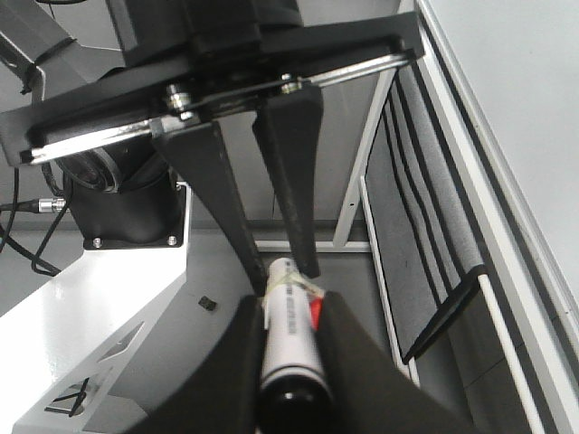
Operator: Is it pixel [549, 297] or pixel [359, 314] that's closer to the camera?
Robot: Pixel [549, 297]
Operator: How far back from pixel [259, 305] is pixel [537, 105] along the optical axis (cm)?
Robot: 28.4 cm
Operator: What's the range from the camera to pixel [526, 30] (cm)?
Robot: 41.0 cm
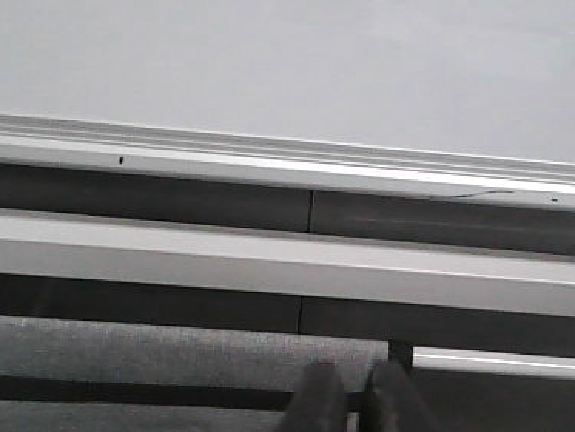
Operator: Is it pixel [111, 405] or pixel [117, 198] that's closer to the camera?
Robot: Pixel [117, 198]
Operator: What's the range from the camera to pixel [128, 306] (cm)?
Robot: 34.0 cm
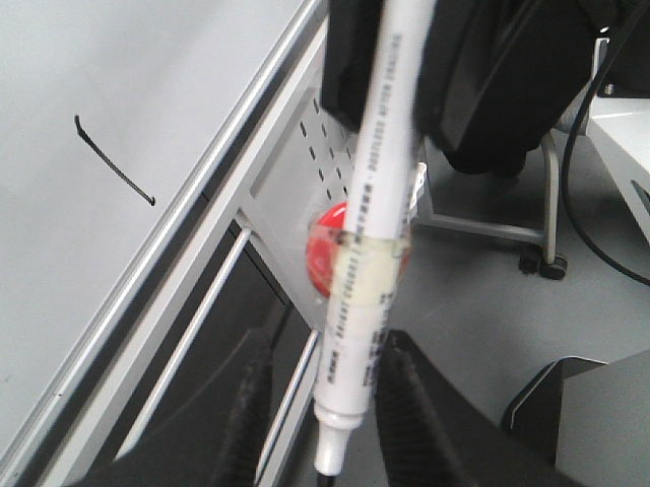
Operator: Is it pixel [387, 42] or pixel [442, 428] that's closer to the camera?
Robot: Pixel [442, 428]
Operator: What's the range from the camera to pixel [462, 380] (cm)?
Robot: 109.4 cm
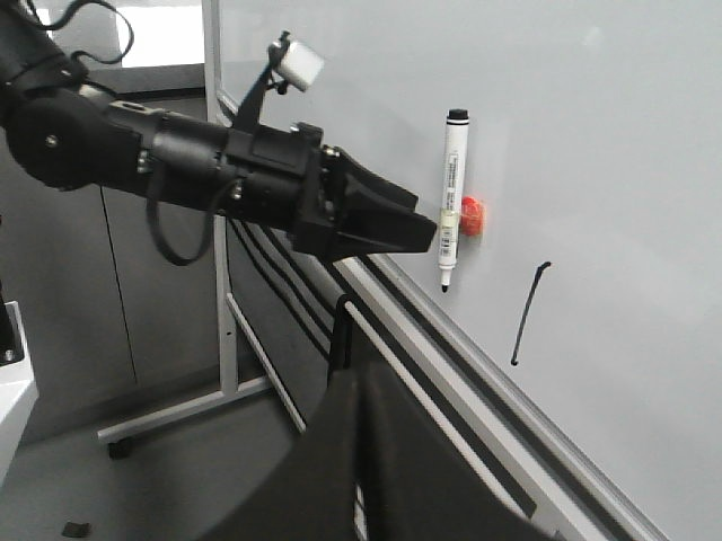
Operator: Is it pixel [72, 455] or pixel [18, 183] that's closer to the camera?
Robot: Pixel [18, 183]
Operator: What's the range from the camera to pixel [44, 290] (cm)?
Robot: 99.0 cm
